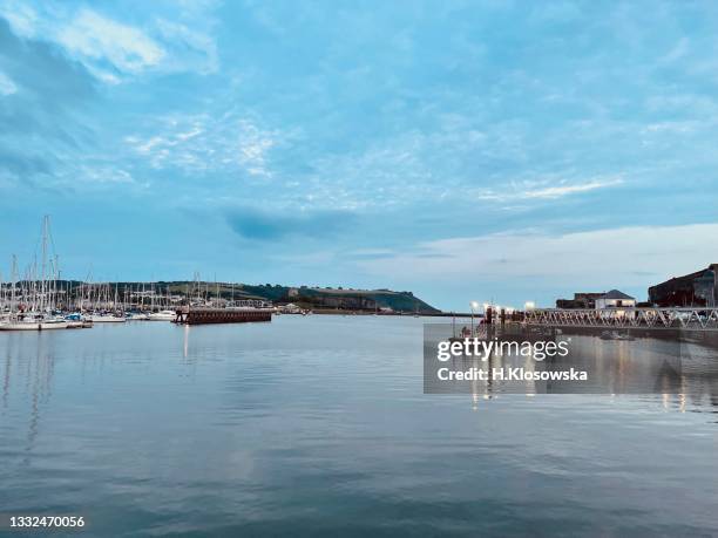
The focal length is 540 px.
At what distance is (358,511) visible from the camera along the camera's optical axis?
55.0 feet

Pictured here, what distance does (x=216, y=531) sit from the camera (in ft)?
49.7

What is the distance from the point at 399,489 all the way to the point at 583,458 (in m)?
9.18

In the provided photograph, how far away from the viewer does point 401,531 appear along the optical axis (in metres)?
15.3

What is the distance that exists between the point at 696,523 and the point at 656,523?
3.94 feet

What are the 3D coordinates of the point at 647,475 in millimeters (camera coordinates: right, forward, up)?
(11073, 20688, -7938)

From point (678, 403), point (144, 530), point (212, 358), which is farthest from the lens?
point (212, 358)

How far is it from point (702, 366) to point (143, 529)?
72.5m

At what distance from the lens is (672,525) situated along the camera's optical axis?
15.7m

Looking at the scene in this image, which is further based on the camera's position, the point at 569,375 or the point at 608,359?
the point at 608,359

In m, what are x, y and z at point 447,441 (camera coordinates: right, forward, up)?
(4.36, 26.48, -8.49)

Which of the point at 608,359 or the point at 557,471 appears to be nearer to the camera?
the point at 557,471

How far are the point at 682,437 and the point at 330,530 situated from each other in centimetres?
2094

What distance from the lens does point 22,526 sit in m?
15.3

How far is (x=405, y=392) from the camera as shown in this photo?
145 feet

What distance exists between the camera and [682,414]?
34125 millimetres

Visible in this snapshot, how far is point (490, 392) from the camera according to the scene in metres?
44.3

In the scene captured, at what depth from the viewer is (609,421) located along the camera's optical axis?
31641 millimetres

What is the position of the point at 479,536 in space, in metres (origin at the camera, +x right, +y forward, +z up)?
(3.35, 14.98, -7.44)

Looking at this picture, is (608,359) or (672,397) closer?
(672,397)

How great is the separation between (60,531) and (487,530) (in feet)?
39.5

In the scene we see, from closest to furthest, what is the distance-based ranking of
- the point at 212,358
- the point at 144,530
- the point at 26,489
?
the point at 144,530 < the point at 26,489 < the point at 212,358

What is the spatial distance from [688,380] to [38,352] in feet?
260
